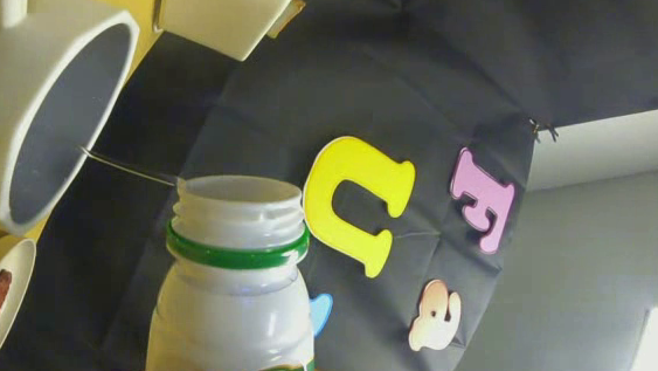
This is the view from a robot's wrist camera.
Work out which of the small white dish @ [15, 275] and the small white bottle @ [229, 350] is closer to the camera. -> the small white bottle
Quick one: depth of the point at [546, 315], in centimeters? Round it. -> ~187 cm
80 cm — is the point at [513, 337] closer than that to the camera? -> no
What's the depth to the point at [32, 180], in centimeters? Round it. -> ~10 cm
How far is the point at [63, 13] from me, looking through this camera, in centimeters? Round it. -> ~6 cm
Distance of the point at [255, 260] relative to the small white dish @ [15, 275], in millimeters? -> ~381 mm
